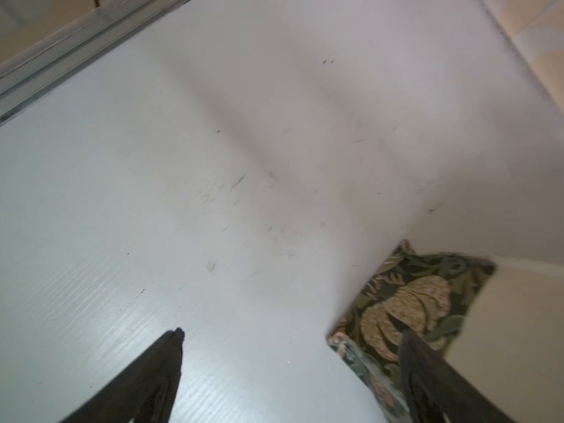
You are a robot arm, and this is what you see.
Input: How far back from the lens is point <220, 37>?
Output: Approx. 228 millimetres
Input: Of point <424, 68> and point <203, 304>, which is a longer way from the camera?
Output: Point <424, 68>
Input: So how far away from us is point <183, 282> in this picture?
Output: Approx. 201 millimetres
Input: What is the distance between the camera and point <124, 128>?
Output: Approx. 203 millimetres
